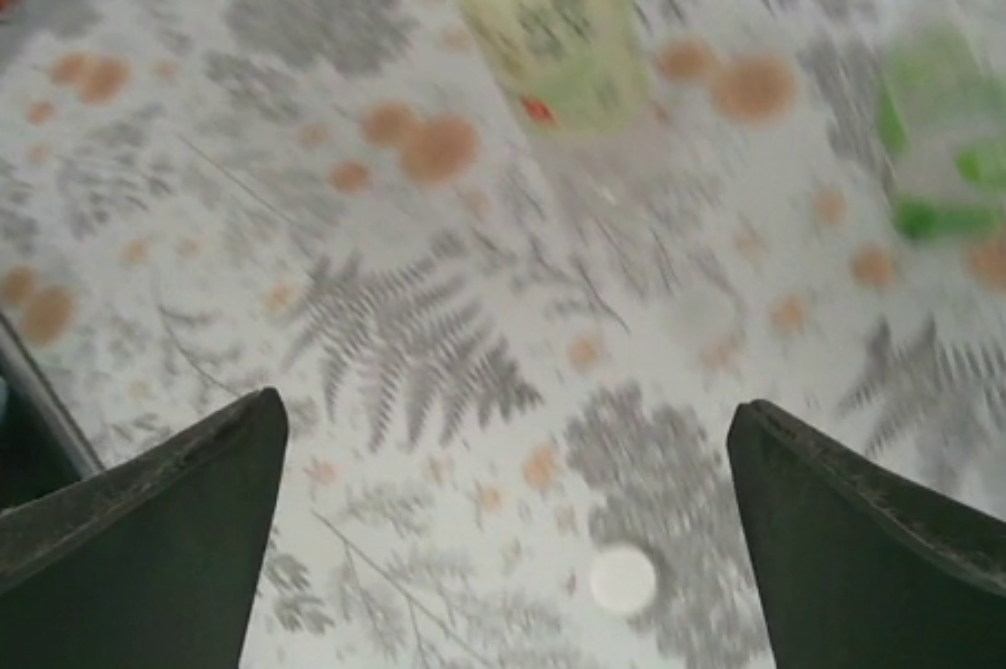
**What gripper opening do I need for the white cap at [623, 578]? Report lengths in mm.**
28 mm.

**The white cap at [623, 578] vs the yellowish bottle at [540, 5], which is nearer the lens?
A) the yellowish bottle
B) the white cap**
A) the yellowish bottle

